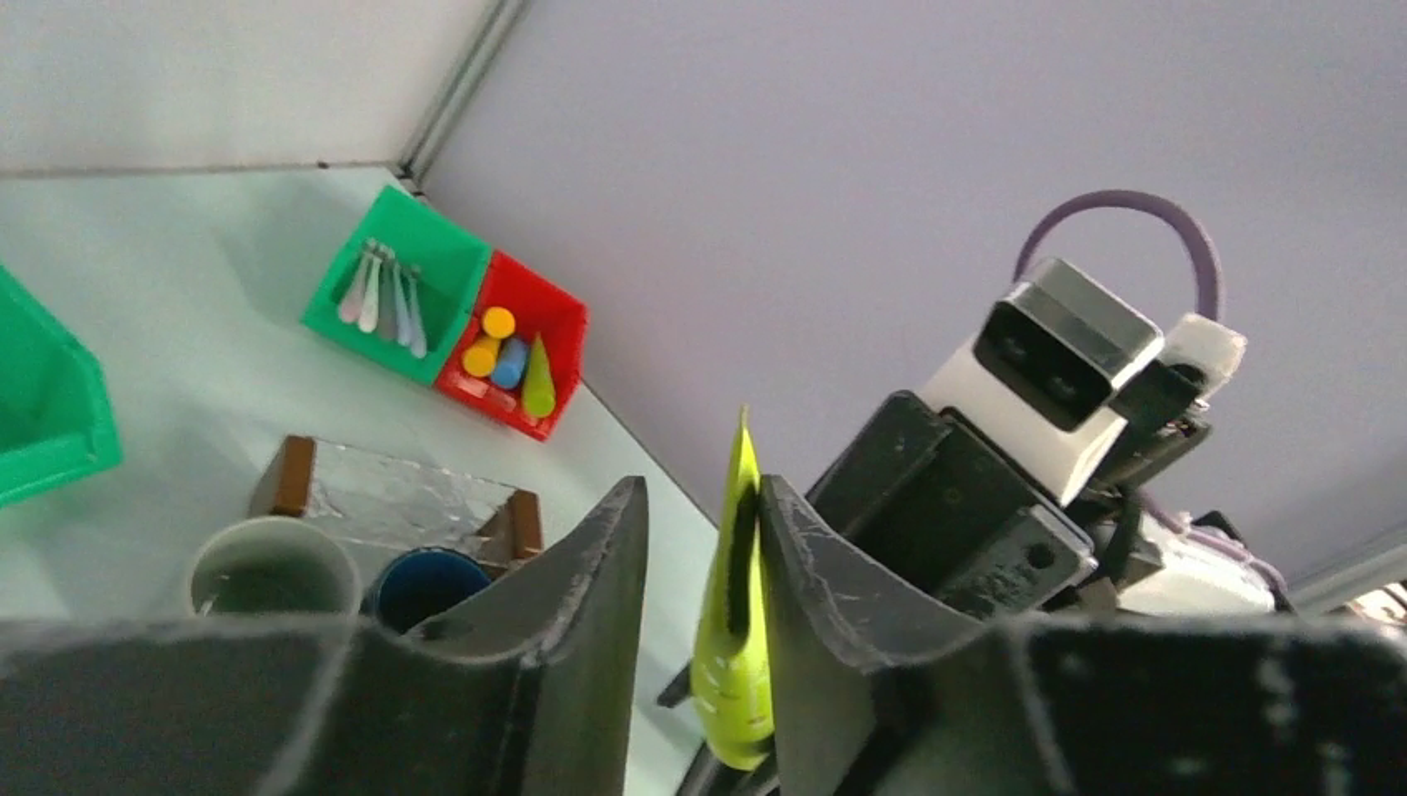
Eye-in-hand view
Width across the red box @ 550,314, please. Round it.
12 centimeters

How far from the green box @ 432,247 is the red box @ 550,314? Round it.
14 centimeters

